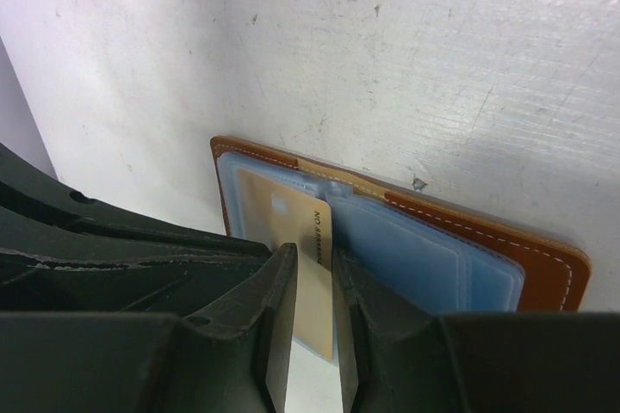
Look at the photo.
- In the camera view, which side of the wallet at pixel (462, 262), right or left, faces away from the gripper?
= right
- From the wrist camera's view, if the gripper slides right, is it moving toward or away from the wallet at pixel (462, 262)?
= toward
